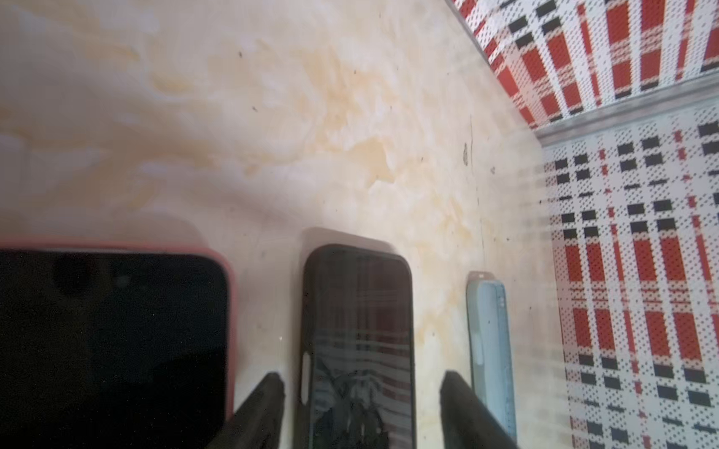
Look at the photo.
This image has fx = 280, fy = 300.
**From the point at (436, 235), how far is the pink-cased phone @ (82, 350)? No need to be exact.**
roughly 20 centimeters

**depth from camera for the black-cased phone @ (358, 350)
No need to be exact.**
roughly 13 centimeters

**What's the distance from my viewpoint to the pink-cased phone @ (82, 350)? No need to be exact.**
roughly 7 centimeters

